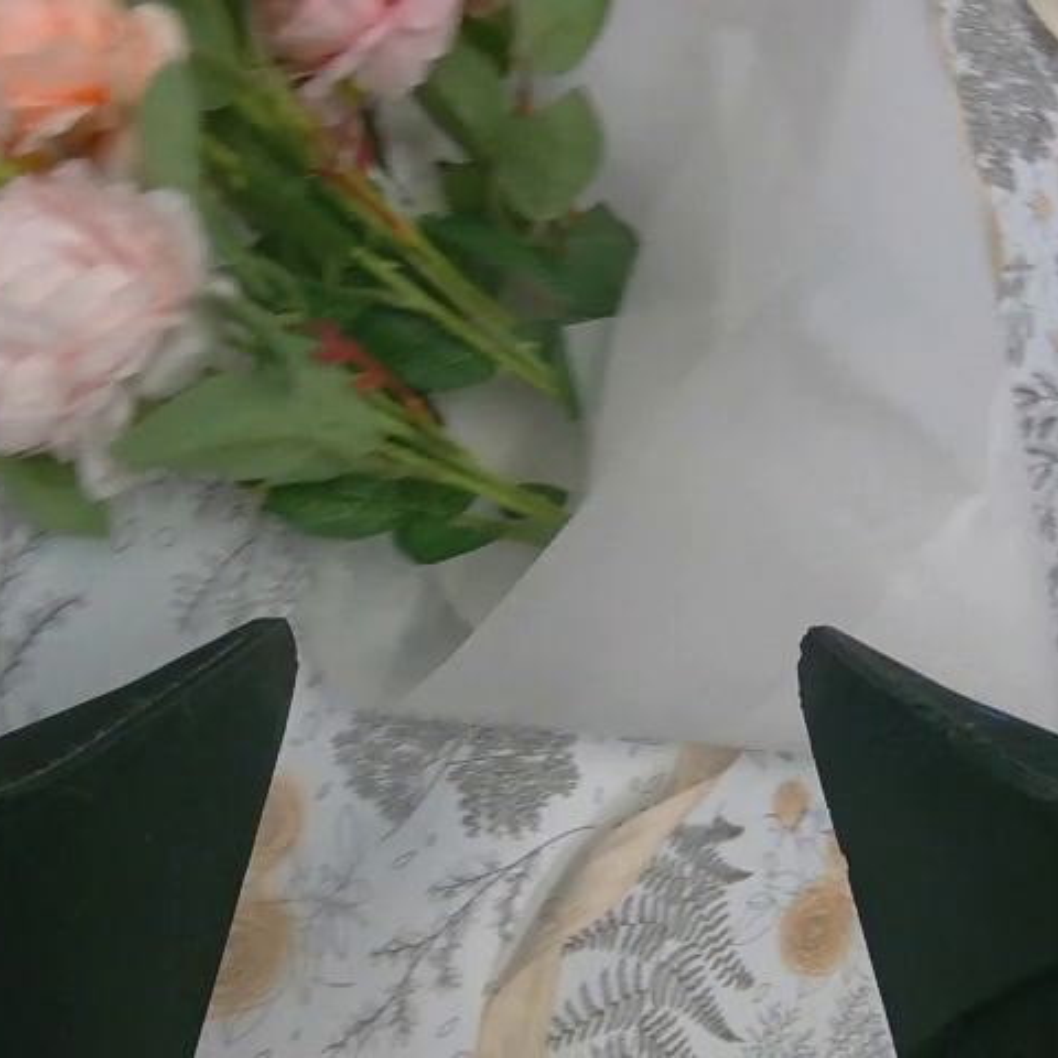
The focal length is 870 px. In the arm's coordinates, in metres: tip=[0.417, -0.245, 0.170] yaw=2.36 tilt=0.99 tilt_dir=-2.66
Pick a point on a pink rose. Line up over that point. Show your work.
Pink rose: pixel (56, 320)
Where the gripper would land: (358, 610)
Gap right in the picture ≈ -0.082 m
Gap up in the picture ≈ 0.064 m
Picture right, in the arm's axes = (cos(yaw), sin(yaw)) = (cos(2.36), sin(2.36)) = (-0.710, 0.704)
Picture up, in the arm's axes = (-sin(yaw), cos(yaw)) = (-0.704, -0.710)
Move = gap right × picture right + gap up × picture up = -0.082 × (-0.710, 0.704) + 0.064 × (-0.704, -0.710) = (0.013, -0.103) m
Goal = tip + move = (0.417, -0.245) + (0.013, -0.103) = (0.430, -0.348) m
Distance to move = √(0.013² + (-0.103)²) = 0.104 m
Lined up before the move (within 0.02 m)? 0.104 ≥ 0.02, so no
